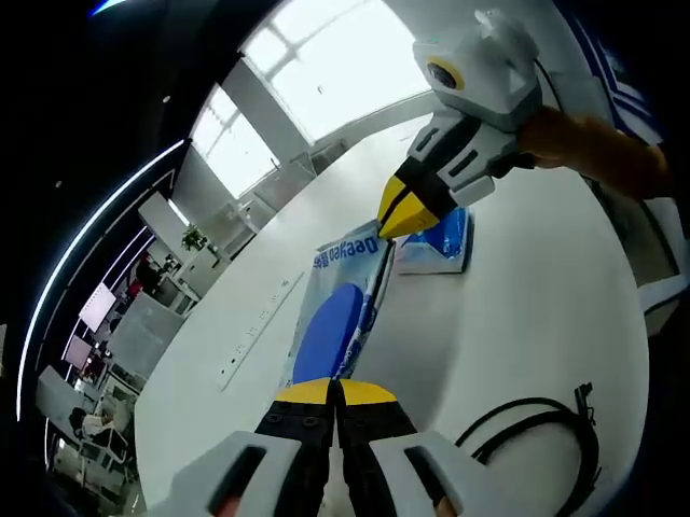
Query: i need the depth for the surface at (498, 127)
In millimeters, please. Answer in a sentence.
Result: Looking through the camera, the surface at (498, 127) is about 96 millimeters away.
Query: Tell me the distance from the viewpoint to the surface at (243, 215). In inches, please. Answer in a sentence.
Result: Measured from the camera, the surface at (243, 215) is 102.3 inches away.
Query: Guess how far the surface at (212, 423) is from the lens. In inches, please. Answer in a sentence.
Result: Measured from the camera, the surface at (212, 423) is 11.1 inches away.
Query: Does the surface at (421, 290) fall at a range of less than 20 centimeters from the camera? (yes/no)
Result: no
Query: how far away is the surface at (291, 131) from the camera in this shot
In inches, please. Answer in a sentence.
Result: The camera sees the surface at (291, 131) at a depth of 96.8 inches.
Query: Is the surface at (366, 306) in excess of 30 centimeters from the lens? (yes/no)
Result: no
